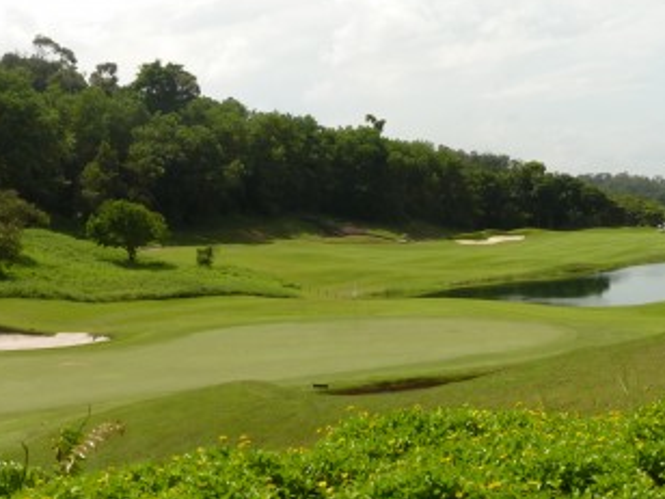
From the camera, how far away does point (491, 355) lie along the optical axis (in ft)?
79.9

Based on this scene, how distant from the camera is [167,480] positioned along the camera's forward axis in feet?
27.1

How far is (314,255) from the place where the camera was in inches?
3041

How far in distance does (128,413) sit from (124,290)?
33.5 meters

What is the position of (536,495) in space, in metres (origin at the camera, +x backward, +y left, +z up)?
(-7.26, -1.48, -1.78)

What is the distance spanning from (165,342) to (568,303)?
89.3ft

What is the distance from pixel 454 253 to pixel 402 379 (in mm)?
59208

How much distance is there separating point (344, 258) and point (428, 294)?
69.9ft

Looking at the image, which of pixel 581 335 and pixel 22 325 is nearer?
pixel 581 335

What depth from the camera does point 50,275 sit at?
50.4 meters

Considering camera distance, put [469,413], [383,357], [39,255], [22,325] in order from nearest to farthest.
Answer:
1. [469,413]
2. [383,357]
3. [22,325]
4. [39,255]

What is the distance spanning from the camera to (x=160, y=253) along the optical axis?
7253cm

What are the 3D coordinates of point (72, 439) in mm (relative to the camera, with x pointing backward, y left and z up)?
(-11702, 3100, -2262)

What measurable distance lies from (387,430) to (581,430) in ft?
6.44

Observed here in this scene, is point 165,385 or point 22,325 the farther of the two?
point 22,325

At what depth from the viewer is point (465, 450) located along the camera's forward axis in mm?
8858

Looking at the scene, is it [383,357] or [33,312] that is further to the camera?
[33,312]

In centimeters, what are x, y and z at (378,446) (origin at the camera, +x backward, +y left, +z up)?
(-949, -44, -187)

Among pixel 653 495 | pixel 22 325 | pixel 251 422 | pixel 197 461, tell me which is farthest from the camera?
pixel 22 325

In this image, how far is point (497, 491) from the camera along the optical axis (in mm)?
7354

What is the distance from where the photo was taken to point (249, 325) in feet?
107

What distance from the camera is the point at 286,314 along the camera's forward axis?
1425 inches

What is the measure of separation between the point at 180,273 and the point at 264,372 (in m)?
34.2
